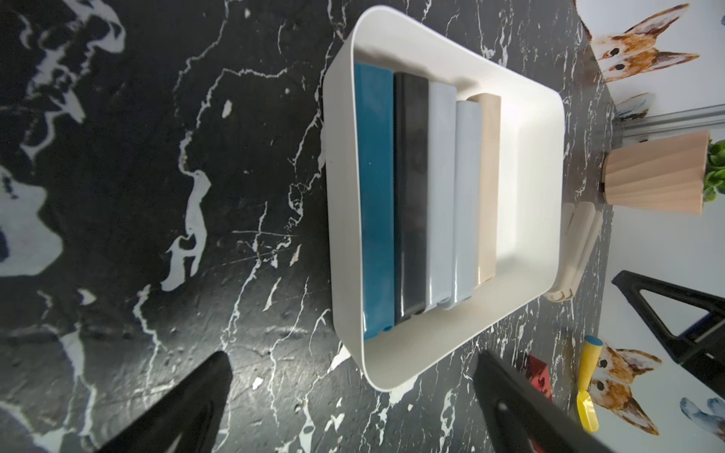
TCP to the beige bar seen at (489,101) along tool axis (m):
0.131
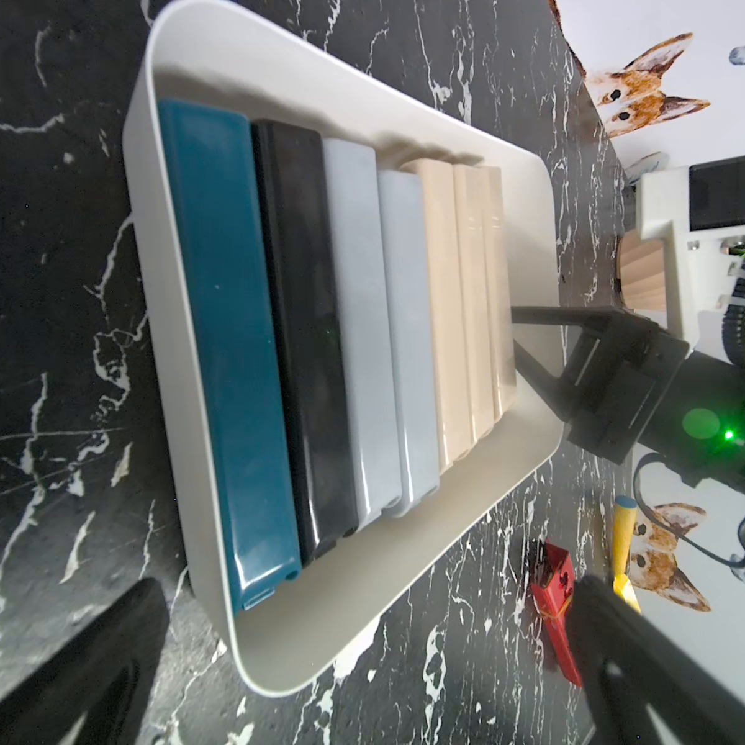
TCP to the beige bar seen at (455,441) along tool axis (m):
0.104
